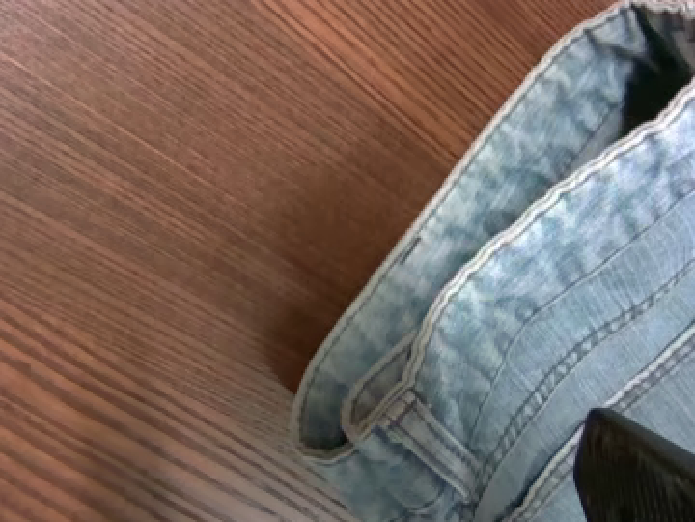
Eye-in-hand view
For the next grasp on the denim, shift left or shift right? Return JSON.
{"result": "right"}
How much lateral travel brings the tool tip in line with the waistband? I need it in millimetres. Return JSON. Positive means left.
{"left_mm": -104}
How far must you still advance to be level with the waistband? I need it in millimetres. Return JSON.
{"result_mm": 116}
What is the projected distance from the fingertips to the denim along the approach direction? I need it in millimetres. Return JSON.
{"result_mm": 123}
